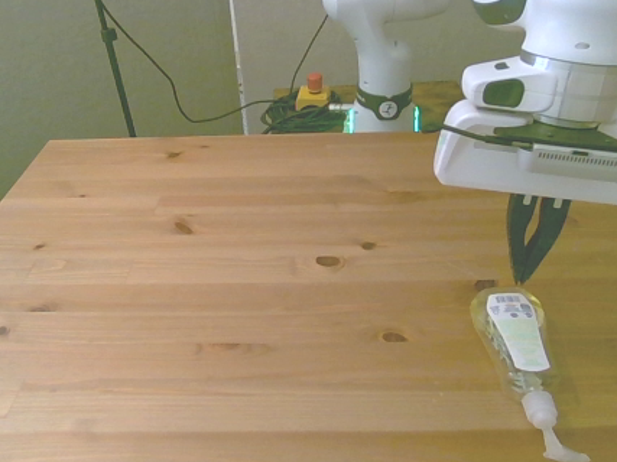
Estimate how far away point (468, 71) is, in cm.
50.6
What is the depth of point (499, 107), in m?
0.470
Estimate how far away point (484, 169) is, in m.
0.506
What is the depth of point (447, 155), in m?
0.503
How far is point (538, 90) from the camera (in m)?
0.455
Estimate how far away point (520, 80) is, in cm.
45.7
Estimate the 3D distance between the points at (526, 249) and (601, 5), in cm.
22.7
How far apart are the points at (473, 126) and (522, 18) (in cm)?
9.9
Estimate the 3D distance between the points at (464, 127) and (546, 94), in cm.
7.0
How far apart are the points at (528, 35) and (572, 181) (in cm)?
13.3
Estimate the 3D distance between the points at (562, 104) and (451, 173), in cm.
10.8
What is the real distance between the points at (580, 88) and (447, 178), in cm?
13.1
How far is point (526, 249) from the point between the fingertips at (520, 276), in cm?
3.9
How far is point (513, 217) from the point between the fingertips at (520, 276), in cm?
6.5
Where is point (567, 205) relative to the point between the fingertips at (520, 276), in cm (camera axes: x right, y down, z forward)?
2.4, -7.2, -4.6
